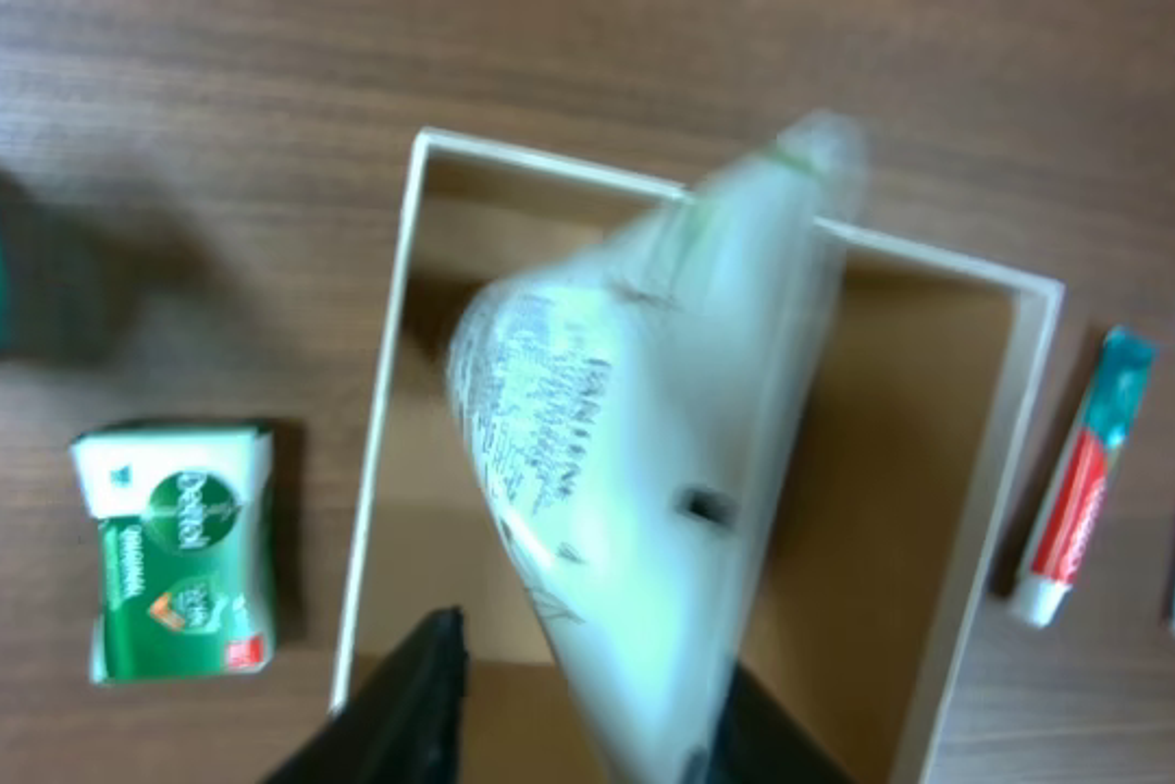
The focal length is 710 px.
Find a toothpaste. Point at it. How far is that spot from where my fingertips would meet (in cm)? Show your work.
Where the fingertips would meet: at (562, 643), depth ≈ 9.5 cm
Toothpaste: at (1112, 399), depth ≈ 32.7 cm
Ahead = object depth - fingertip depth = 32.7 - 9.5 = 23.2 cm
Right of the fingertips ≈ 25.6 cm
Down from the fingertips ≈ -3.1 cm
Distance = sqrt(ahead^2 + right^2 + down^2) = sqrt(23.2^2 + 25.6^2 + (-3.1)^2) = 34.7 cm
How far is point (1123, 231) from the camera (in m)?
0.327
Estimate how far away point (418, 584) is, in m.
0.282
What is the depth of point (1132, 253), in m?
0.330
